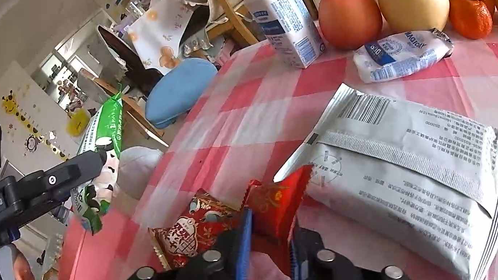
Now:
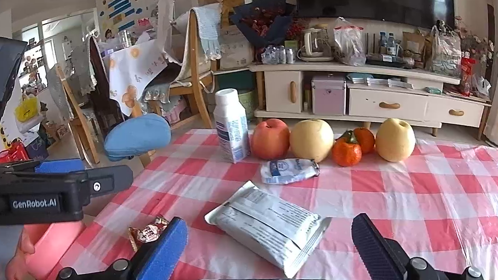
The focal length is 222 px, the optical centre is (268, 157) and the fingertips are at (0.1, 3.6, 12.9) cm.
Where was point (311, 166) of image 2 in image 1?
[437, 39]
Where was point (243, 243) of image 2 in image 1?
[367, 225]
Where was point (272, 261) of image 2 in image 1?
[444, 264]
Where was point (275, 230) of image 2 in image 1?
[439, 183]
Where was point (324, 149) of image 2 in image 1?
[442, 11]
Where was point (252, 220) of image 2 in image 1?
[382, 166]
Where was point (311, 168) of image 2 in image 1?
[439, 42]
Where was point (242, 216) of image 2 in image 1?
[356, 162]
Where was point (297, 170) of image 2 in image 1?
[418, 49]
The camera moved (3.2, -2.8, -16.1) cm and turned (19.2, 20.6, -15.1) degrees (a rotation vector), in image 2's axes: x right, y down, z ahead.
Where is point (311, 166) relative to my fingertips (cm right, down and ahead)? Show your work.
In image 1: (437, 39)
Lens distortion: too large to triangulate
Estimated depth ≈ 35.2 cm
Right of the camera = (x − centre x) × depth ÷ focal length = (311 − 268) × 35.2 ÷ 222 = 6.8 cm
Down from the camera = (y − centre y) × depth ÷ focal length = (166 − 157) × 35.2 ÷ 222 = 1.4 cm
Offset = (right, down, depth) − fingertips = (6.8, 1.4, 35.2) − (0.1, 3.6, 12.9) = (6.7, -2.2, 22.3) cm
Would closing now pinch that exact spot? no
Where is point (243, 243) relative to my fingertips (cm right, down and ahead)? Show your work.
In image 1: (367, 225)
Lens distortion: significant, but it mostly cancels in the depth
Without the rotation = (367, 225) rotated by (-19.2, -20.6, 15.1) degrees = (258, 326)
Parallax in y = 326 − 243 = 83 px
Pixels from centre = 326 − 157 = 169 px
Depth = (focal length × move down − pixels from centre × move ahead) ÷ parallax = (222 × (-2.8) − 169 × (-16.1)) ÷ 83 = (-621.6 − (-2720.9)) ÷ 83 = 2099.3 ÷ 83 = 25.3 cm
Right of the camera ≈ -3.1 cm
Down from the camera ≈ 10.4 cm
Offset = (right, down, depth) − fingertips = (-3.1, 10.4, 25.3) − (0.1, 3.6, 12.9) = (-3.2, 6.8, 12.4) cm
Would closing now pinch that exact spot? no
